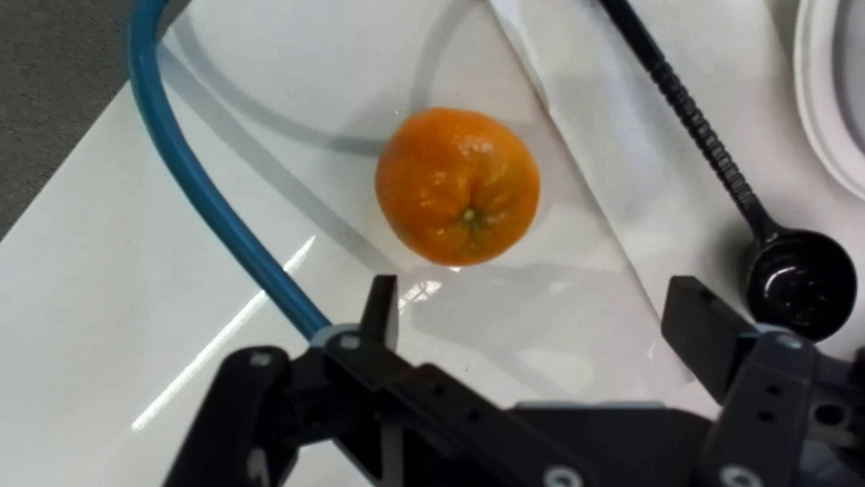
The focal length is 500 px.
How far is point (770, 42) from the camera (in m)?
0.172
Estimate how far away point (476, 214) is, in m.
0.158
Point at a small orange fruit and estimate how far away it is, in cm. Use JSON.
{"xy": [456, 185], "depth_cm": 15.4}
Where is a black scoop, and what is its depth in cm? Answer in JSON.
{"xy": [801, 283], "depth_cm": 18.9}
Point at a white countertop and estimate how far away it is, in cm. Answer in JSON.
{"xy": [88, 304], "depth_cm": 19.8}
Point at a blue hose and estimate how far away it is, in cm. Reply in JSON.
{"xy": [203, 202], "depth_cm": 13.7}
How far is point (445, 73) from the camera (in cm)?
17.2
